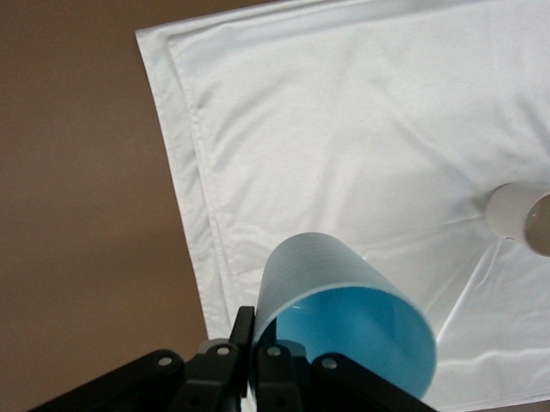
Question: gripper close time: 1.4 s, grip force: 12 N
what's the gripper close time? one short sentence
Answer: The gripper close time is 1.4 s.

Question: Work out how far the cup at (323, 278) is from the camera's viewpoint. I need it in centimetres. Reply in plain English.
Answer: From the lens, the cup at (323, 278) is about 13.4cm away.

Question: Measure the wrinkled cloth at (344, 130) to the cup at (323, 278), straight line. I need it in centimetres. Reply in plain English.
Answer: The 3D distance between the wrinkled cloth at (344, 130) and the cup at (323, 278) comes to 38.6cm.

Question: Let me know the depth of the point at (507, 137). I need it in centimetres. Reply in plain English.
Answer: From the viewpoint of this photo, the point at (507, 137) is 49.1cm away.

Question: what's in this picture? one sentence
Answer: A black gripper is at the rim of a light blue cup, with a white cloth on a brown surface and part of a smaller whitish cup-like object at the right edge.

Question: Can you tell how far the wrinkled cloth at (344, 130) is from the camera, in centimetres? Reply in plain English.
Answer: The wrinkled cloth at (344, 130) lies at roughly 48.4cm from the camera.

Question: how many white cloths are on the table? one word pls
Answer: One

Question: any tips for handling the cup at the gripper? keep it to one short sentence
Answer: Grip it gently by the wall so it doesn't get squashed or slip.

